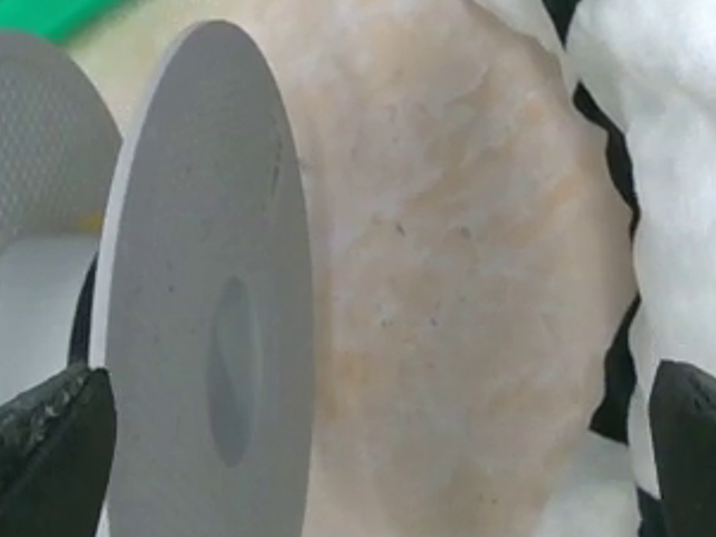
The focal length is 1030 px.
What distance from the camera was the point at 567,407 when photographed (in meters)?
0.407

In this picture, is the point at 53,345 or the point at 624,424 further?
the point at 624,424

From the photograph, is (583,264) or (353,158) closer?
(583,264)

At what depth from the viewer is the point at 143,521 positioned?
0.740 feet

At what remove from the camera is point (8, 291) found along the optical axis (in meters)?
0.277

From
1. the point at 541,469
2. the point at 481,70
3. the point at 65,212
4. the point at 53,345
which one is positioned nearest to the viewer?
the point at 53,345

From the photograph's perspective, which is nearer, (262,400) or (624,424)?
(262,400)

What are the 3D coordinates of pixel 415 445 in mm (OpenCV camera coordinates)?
(24, 73, 429)

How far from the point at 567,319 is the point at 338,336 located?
0.326ft

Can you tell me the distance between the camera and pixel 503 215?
16.75 inches

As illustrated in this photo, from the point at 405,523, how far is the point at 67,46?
0.942 ft

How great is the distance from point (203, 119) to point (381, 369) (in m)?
0.198

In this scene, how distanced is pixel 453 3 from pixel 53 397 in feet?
1.156

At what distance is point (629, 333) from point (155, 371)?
0.192m

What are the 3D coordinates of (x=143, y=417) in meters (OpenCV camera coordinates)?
(-0.046, 0.032, 0.227)

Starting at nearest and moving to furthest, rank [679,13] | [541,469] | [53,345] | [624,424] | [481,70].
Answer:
[679,13] < [53,345] < [624,424] < [541,469] < [481,70]

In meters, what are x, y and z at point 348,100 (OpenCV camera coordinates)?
(-0.004, -0.075, 0.459)

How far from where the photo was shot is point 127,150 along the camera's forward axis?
224mm

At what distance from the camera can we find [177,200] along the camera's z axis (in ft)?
0.807

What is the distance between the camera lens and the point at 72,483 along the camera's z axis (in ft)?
0.426

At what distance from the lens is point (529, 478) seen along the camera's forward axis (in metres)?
0.410

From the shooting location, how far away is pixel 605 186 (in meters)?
0.411

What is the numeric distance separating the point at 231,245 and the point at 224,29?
0.193 feet
